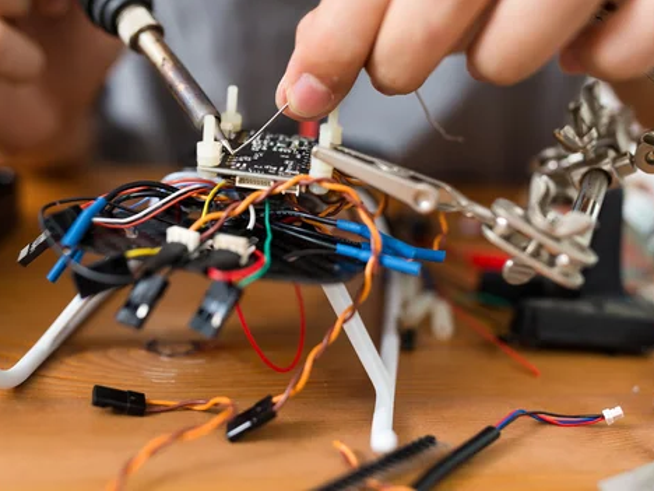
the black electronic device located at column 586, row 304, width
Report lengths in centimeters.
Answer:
6.1 centimeters
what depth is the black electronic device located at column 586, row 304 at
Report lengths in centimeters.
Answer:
33.3 centimeters
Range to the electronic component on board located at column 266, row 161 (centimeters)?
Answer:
28.2 centimeters
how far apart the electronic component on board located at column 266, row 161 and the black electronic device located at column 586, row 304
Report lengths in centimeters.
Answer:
14.5 centimeters
